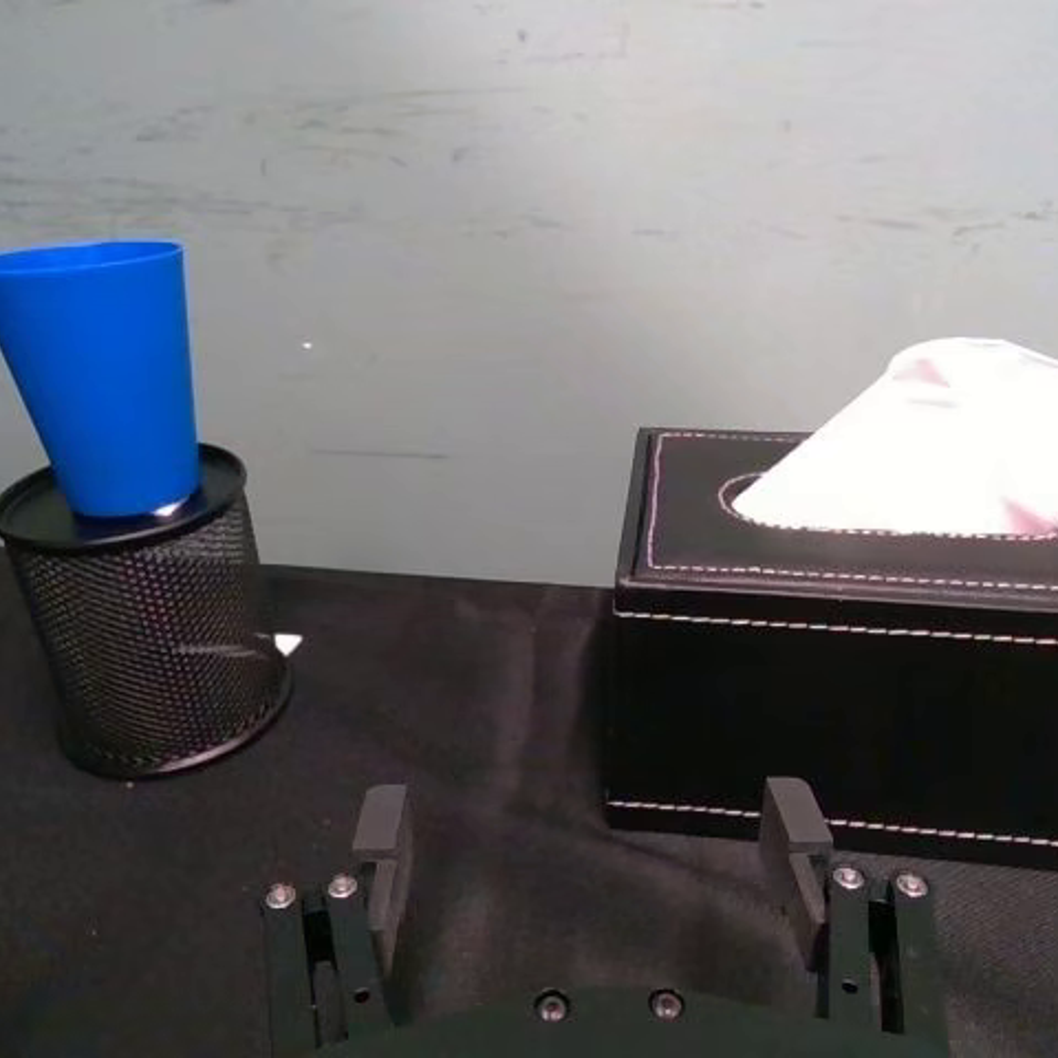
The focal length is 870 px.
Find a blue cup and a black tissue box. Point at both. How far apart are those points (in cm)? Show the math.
Blue cup: pixel (98, 375), depth ≈ 26.2 cm
Black tissue box: pixel (922, 664), depth ≈ 24.0 cm
Difference across the image ≈ 25.4 cm
Depth difference = 26.2 - 24.0 = 2.2 cm
Straight-line distance = √(difference across the image² + depth difference²) = √(25.4² + 2.2²) = 25.5 cm
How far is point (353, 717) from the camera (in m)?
0.339
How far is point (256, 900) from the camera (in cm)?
26.3
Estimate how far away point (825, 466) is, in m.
0.290
